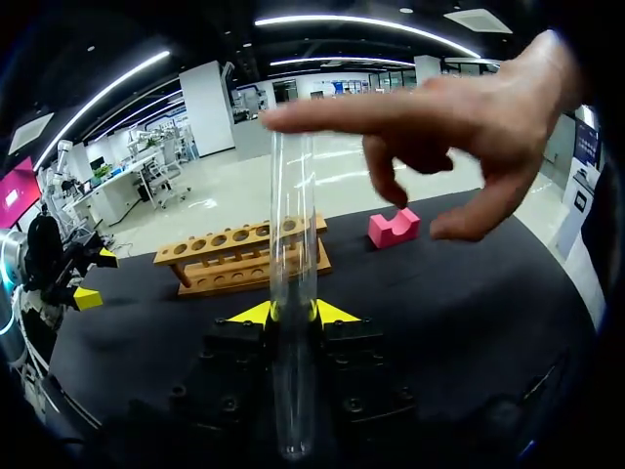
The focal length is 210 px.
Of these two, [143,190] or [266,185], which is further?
[143,190]

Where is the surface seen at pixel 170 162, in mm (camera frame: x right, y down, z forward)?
(-1919, -960, 2527)

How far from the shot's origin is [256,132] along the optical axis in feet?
10.972

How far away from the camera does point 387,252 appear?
30.4 cm

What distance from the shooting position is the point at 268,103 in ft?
16.736

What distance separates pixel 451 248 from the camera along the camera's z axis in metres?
0.281

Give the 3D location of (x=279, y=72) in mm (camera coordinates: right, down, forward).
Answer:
(-576, -4471, 4734)

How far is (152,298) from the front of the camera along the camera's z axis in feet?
0.908

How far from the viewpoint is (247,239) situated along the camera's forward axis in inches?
9.54

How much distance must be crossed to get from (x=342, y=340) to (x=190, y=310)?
271 millimetres

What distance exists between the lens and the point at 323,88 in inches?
201.06

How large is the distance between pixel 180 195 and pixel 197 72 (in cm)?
314.4

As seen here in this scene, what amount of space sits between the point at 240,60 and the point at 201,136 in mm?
2158

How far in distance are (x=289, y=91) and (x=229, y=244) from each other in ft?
20.551

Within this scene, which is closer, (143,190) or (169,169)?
(169,169)

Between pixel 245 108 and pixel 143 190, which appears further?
pixel 245 108

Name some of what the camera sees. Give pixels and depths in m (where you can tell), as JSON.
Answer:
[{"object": "wooden tube rack", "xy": [244, 257], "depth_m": 0.317}, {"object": "pink block", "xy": [395, 226], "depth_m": 0.319}, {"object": "clear glass test tube", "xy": [293, 294]}]

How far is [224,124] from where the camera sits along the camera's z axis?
4.114m
